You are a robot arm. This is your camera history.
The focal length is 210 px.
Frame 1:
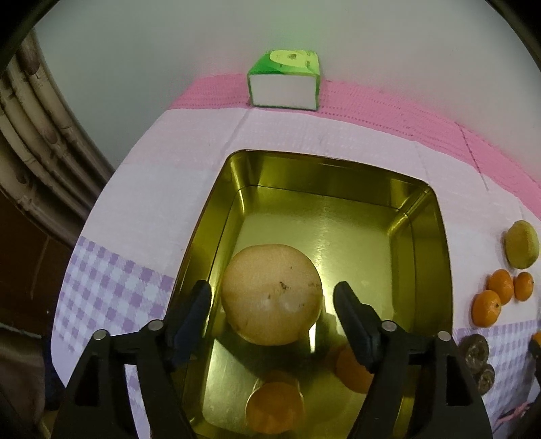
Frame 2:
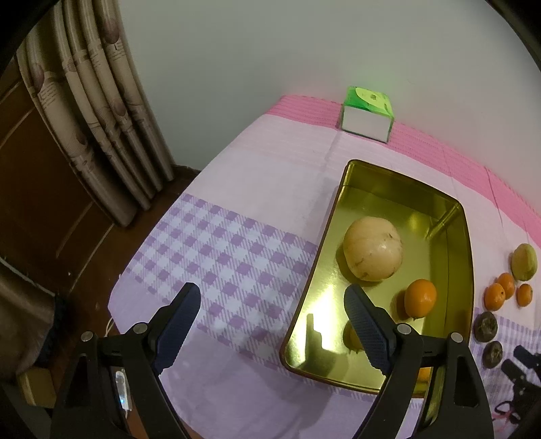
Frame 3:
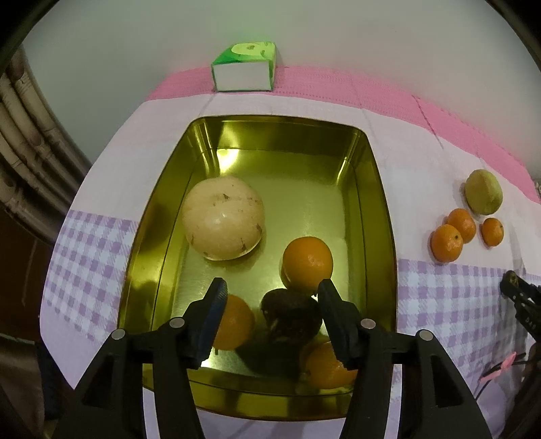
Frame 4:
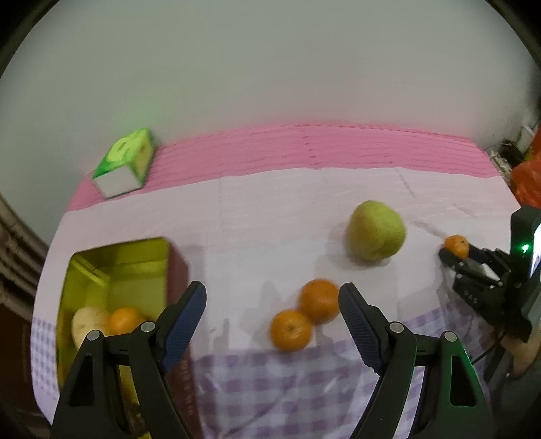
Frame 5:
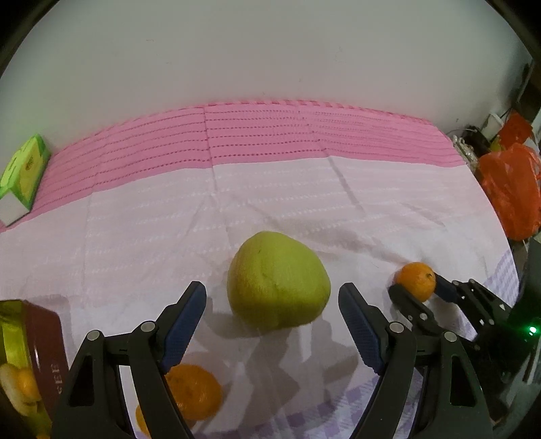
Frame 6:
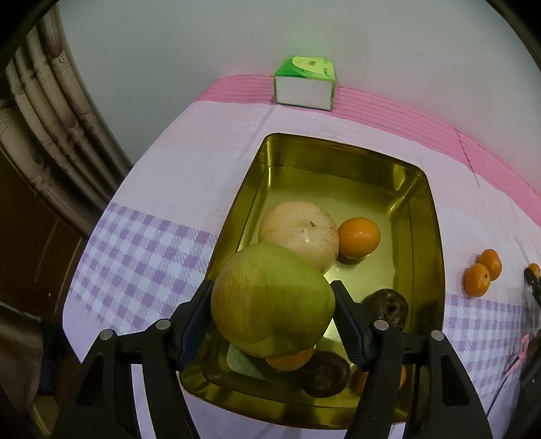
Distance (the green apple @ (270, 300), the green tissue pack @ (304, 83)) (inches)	12.6
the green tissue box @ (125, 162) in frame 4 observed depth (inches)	10.7
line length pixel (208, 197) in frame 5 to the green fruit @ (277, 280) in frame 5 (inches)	4.9
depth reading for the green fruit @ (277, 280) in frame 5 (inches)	4.1
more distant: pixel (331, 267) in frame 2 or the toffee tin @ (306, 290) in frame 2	pixel (331, 267) in frame 2
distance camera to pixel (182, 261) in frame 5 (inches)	6.3
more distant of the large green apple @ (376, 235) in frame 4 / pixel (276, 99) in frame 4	pixel (276, 99) in frame 4
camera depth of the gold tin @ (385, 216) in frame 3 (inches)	5.3
